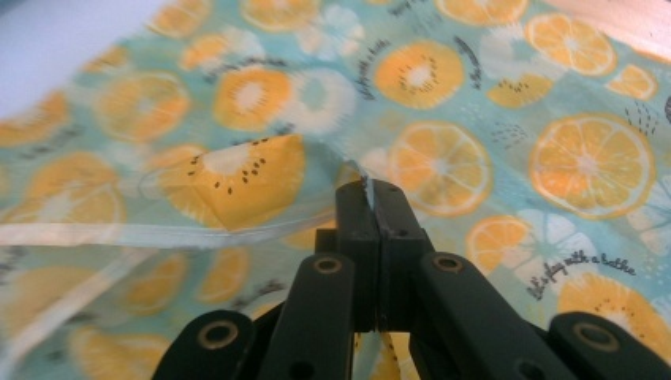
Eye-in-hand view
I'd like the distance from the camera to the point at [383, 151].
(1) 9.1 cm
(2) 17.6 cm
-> (2) 17.6 cm
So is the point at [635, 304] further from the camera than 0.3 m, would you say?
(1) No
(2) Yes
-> (1) No
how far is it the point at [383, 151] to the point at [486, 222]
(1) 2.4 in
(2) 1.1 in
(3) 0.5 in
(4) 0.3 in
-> (1) 2.4 in
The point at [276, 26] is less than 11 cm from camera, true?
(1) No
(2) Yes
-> (1) No
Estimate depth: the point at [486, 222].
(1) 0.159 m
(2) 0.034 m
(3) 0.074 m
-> (1) 0.159 m
